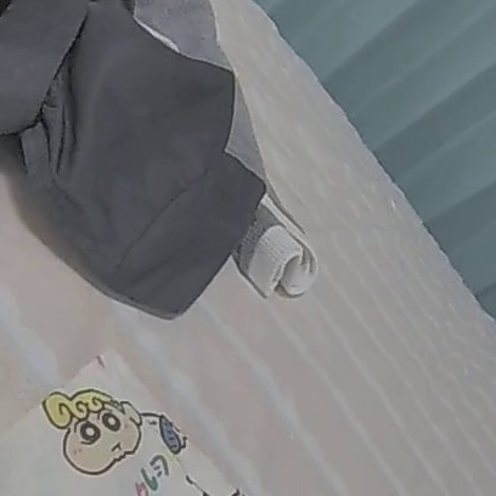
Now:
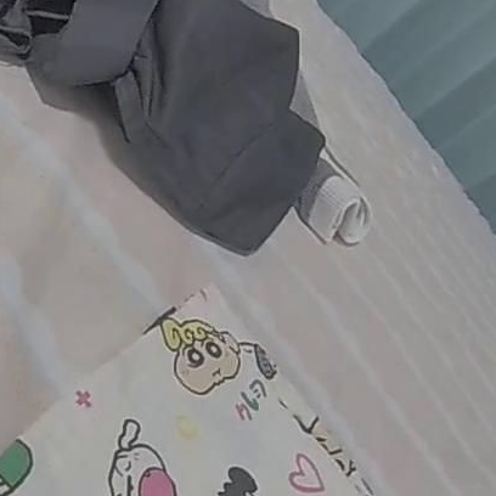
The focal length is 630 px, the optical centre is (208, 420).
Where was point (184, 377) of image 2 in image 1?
[75, 457]
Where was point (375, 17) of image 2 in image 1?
[339, 45]
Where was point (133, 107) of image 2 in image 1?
[40, 162]
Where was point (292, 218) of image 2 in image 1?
[229, 270]
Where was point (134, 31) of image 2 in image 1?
[45, 76]
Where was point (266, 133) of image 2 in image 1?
[195, 184]
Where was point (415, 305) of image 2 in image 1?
[363, 358]
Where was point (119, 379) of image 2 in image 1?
out of view
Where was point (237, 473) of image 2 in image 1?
out of view
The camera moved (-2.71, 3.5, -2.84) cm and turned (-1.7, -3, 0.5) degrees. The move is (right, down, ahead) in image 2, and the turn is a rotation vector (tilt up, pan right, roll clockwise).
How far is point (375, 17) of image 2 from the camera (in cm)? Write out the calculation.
Match in image 1: (339, 45)
Lens distortion: too large to triangulate
Estimated depth ≈ 118.5 cm
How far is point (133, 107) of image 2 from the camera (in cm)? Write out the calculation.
Match in image 1: (40, 162)
Lens distortion: too large to triangulate
Estimated depth ≈ 31.7 cm
